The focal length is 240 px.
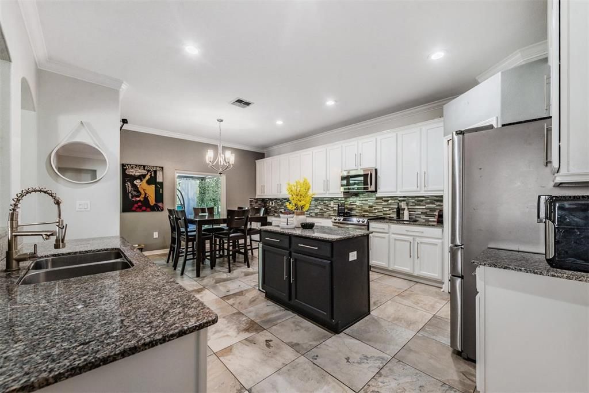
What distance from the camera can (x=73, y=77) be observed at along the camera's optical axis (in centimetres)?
285

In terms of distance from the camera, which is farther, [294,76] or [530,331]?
[294,76]

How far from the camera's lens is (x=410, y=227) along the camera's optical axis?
3.61 metres

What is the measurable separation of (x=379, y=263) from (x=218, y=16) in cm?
379

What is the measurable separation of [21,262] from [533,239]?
117 inches

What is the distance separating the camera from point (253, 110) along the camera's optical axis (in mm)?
4125

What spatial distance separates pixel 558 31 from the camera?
1257 millimetres

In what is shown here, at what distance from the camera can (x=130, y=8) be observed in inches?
76.9

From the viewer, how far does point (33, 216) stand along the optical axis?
2.53m

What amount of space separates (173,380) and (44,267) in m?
1.35

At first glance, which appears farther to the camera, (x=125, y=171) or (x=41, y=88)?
(x=125, y=171)

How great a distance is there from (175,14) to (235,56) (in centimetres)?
67

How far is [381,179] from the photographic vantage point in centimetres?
422

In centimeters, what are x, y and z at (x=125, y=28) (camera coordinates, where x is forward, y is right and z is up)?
(218, -150, 149)

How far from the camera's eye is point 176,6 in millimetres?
1929

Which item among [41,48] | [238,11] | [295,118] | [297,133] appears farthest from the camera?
[297,133]

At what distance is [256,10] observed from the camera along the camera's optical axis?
1960 millimetres

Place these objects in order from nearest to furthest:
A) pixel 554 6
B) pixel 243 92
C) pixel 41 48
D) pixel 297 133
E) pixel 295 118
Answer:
pixel 554 6 → pixel 41 48 → pixel 243 92 → pixel 295 118 → pixel 297 133

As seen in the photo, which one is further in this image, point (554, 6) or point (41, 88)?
point (41, 88)

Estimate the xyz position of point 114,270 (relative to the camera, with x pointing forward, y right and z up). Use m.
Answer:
(1.54, -1.13, -0.46)

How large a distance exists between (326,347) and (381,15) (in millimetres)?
2770

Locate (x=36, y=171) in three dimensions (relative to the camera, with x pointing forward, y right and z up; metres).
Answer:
(2.62, -2.77, 0.27)

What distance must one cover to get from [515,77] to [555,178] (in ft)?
5.69
